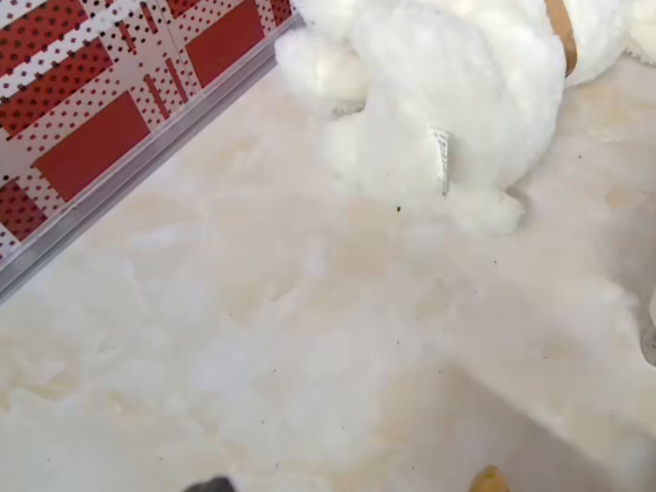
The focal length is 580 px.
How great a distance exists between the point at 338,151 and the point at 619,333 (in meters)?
0.190

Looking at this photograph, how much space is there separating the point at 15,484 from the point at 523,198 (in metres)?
0.280

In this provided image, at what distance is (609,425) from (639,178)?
6.03 inches

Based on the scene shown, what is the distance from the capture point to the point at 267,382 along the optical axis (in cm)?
32.6

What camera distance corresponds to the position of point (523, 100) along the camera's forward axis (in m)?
0.290

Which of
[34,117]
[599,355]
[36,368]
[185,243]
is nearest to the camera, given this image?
[599,355]

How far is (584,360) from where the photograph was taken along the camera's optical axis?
30.2cm

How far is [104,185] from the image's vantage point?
0.456 m

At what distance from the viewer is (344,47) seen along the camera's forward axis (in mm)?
307

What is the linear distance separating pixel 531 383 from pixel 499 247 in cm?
7.7

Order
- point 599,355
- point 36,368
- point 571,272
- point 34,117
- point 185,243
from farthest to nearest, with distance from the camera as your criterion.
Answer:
1. point 34,117
2. point 185,243
3. point 36,368
4. point 571,272
5. point 599,355

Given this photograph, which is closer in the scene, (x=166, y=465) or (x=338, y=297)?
(x=166, y=465)

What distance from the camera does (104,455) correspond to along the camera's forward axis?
1.059 ft

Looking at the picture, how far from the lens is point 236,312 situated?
346 mm

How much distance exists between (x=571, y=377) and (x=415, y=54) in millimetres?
177

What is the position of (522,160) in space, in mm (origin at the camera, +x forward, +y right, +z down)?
(299, 103, -42)

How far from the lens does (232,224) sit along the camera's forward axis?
1.219ft

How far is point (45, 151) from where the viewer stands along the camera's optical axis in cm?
41.6

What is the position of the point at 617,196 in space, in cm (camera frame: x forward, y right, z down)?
(34.3, 18.4, -2.8)

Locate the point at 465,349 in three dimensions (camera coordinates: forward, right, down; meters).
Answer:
(0.316, 0.075, 0.052)

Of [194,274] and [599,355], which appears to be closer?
[599,355]

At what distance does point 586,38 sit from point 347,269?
19.4 centimetres

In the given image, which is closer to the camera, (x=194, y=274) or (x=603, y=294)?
(x=603, y=294)
